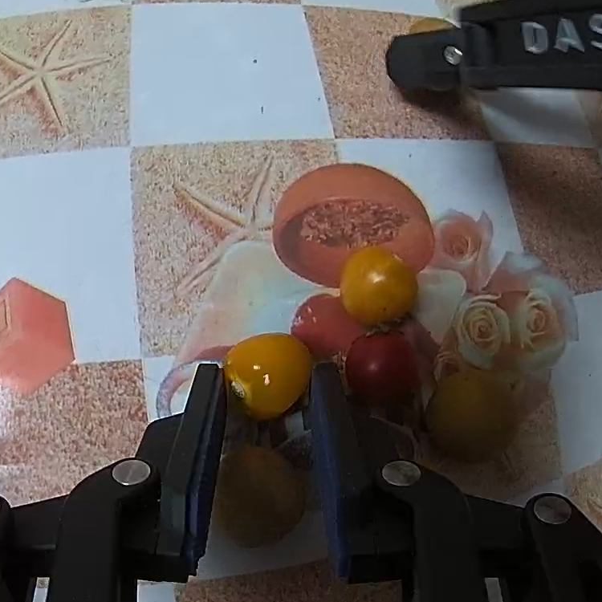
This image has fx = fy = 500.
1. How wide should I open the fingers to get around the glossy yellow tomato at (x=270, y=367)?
0.021 m wide.
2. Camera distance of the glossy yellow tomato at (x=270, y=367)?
Close to 0.115 m.
